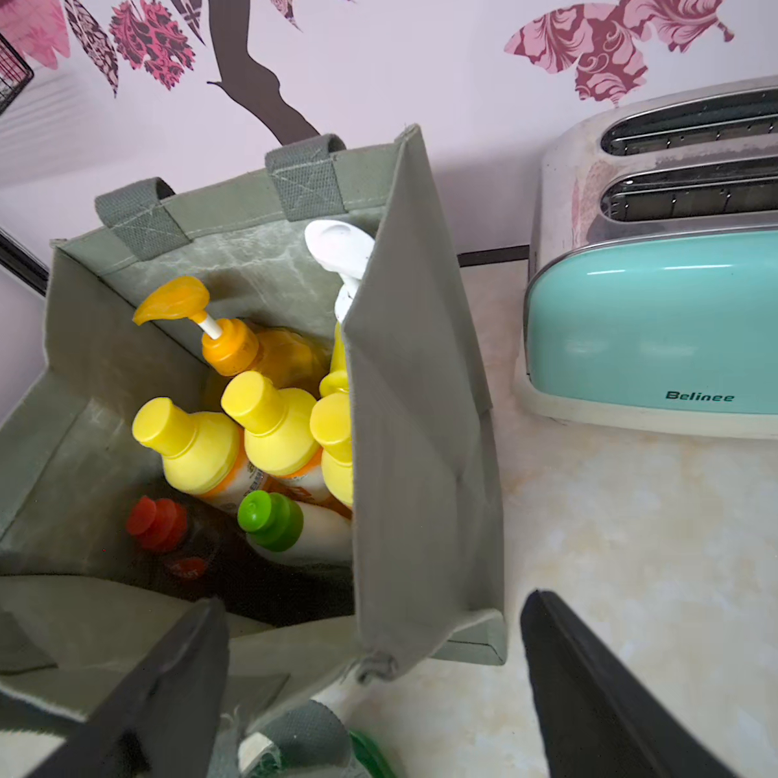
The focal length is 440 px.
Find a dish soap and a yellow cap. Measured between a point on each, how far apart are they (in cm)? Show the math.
Dish soap: pixel (276, 352), depth ~ 32.7 cm
Yellow cap: pixel (164, 428), depth ~ 26.4 cm
Difference across the image ~ 7.0 cm
Depth difference = 32.7 - 26.4 = 6.3 cm
Distance = sqrt(difference across the image**2 + depth difference**2) = sqrt(7.0**2 + 6.3**2) = 9.4 cm
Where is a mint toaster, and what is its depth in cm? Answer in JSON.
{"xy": [773, 255], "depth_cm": 23.8}
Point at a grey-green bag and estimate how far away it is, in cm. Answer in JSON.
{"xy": [30, 587], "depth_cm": 22.3}
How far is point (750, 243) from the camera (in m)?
0.24
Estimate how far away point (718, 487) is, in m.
0.35
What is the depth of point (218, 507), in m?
0.31
